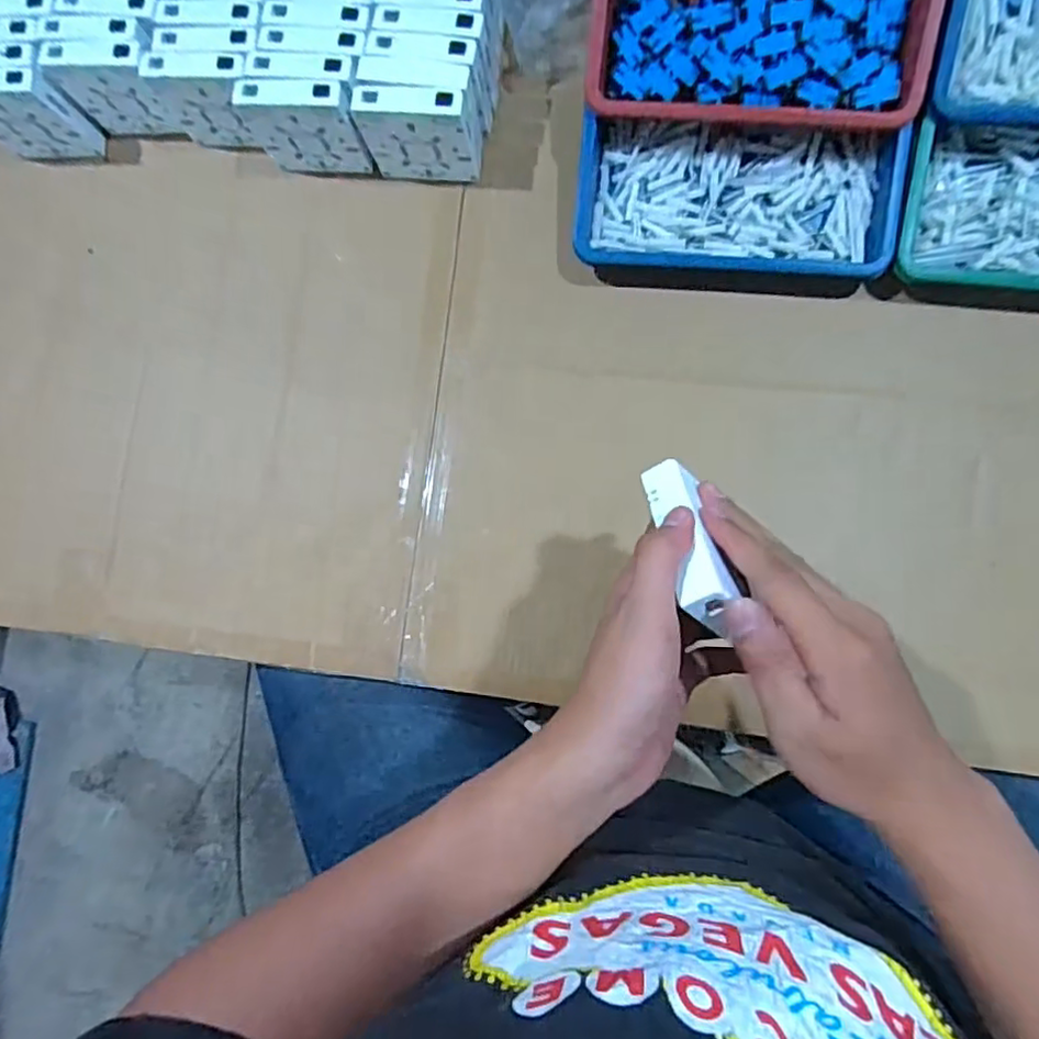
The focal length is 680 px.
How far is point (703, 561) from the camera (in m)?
0.338
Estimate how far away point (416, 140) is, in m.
0.531
